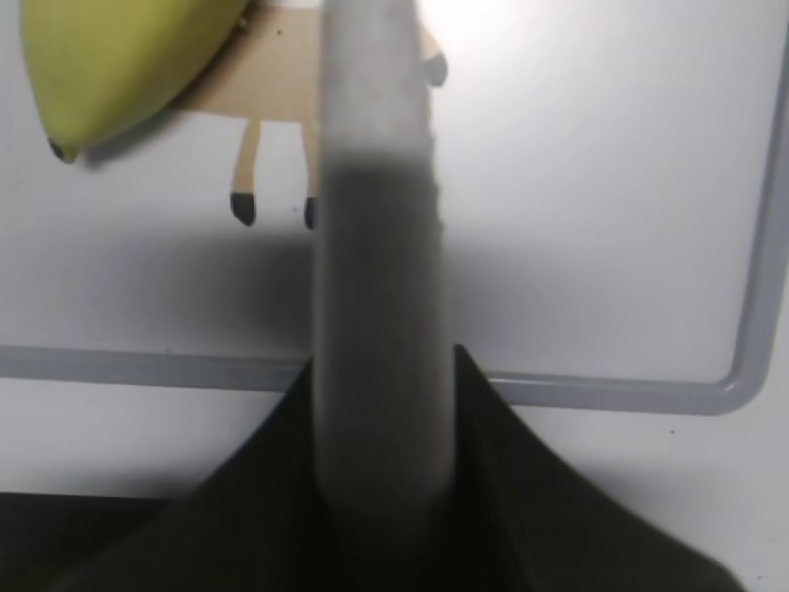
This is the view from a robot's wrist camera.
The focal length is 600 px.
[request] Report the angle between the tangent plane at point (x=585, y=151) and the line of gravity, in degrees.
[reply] 86
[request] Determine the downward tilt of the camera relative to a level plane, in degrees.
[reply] 72
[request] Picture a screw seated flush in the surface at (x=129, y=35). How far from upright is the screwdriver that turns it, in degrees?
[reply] 19
